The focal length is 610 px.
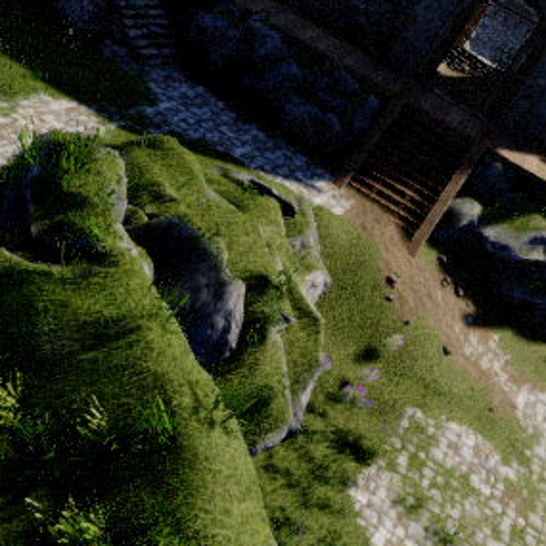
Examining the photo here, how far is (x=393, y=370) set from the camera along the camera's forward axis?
1760 cm

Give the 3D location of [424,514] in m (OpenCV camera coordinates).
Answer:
(3.39, 5.50, 13.94)

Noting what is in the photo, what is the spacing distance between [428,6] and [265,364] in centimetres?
1672

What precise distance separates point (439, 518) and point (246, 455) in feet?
25.0

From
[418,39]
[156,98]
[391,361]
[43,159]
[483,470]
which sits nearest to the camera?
[43,159]

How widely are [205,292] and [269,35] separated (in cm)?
1318

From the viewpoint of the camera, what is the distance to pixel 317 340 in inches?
561

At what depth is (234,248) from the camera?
14.1 m

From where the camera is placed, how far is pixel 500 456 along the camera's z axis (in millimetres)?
17004

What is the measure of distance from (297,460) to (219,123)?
1155cm

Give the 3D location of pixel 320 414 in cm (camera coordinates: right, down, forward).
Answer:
(113, 350, 1500)

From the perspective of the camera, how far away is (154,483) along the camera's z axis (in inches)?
282

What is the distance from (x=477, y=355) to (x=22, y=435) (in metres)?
15.9

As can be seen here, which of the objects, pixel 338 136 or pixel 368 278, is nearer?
pixel 368 278

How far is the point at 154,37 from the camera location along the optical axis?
73.3 ft

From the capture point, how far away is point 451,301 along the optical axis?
812 inches

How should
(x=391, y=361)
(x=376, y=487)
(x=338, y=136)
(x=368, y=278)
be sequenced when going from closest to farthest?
(x=376, y=487) → (x=391, y=361) → (x=368, y=278) → (x=338, y=136)

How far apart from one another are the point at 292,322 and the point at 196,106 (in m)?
9.67

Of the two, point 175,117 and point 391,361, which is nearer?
point 391,361

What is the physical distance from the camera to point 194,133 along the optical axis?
19288 millimetres

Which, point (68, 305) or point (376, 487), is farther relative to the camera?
point (376, 487)

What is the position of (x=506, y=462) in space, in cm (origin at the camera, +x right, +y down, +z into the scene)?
(606, 512, 1692)

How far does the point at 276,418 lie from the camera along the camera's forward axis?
12.4 m
